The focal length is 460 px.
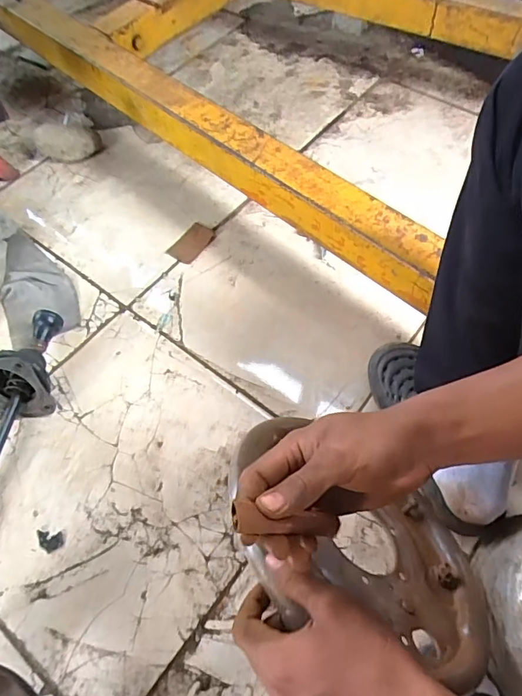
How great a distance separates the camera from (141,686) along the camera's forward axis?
50.6cm

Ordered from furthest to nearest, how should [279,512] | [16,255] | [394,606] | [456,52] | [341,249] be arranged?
1. [456,52]
2. [16,255]
3. [341,249]
4. [394,606]
5. [279,512]

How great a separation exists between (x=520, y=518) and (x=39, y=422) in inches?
25.49

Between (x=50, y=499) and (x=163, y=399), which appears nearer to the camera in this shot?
(x=50, y=499)

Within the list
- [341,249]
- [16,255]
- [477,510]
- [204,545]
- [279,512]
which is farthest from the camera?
[16,255]

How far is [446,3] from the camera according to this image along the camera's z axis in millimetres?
846

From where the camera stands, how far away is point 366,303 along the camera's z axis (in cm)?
75.4

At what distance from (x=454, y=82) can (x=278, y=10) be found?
45.9cm

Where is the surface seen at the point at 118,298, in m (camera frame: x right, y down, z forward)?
(-0.232, -0.080, 0.757)

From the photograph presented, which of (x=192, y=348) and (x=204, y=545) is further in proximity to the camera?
(x=192, y=348)

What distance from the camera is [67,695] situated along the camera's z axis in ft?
1.64

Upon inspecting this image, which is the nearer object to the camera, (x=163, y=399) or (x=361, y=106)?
(x=163, y=399)

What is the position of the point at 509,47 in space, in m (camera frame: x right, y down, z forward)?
(0.463, -0.559, 0.866)

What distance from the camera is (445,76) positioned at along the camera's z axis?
39.57 inches

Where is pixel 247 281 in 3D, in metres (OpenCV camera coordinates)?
(-0.023, -0.111, 0.772)

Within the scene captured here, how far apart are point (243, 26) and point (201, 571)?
1.17 metres

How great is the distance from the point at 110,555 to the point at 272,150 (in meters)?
0.60

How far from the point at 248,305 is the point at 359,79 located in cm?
63.2

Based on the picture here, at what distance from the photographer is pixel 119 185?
869 millimetres

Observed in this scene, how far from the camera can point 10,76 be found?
100.3 cm

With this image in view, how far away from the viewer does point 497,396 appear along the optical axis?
0.32 metres

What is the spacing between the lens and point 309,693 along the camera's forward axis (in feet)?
0.93

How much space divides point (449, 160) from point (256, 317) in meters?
0.51
